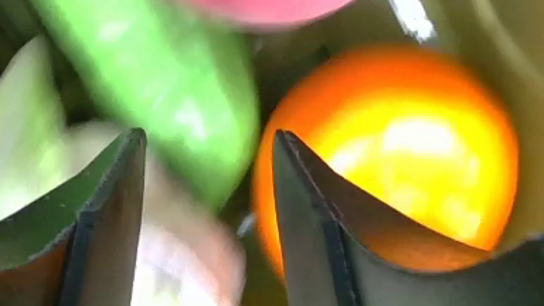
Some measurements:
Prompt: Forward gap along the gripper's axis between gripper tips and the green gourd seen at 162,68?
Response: Roughly 23 mm.

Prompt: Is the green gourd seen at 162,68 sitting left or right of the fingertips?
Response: Left, I think.

